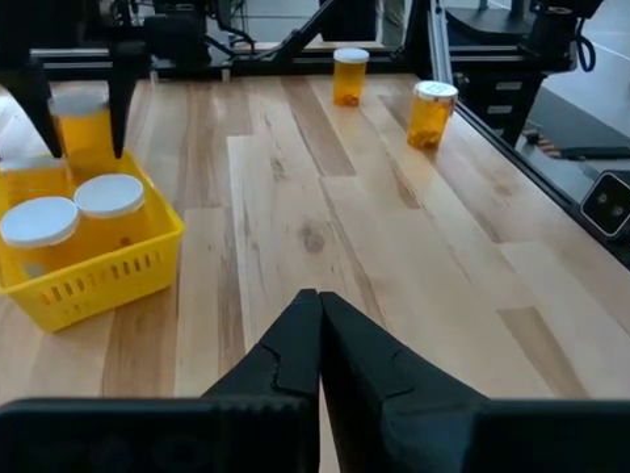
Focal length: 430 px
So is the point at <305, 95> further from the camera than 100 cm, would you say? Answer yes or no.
no
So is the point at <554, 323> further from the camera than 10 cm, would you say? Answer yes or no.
yes
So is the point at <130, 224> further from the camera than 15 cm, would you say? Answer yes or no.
yes
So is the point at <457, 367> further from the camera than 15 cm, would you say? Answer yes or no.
yes
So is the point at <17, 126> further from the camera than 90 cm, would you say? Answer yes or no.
no
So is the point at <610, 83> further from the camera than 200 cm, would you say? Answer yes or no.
yes
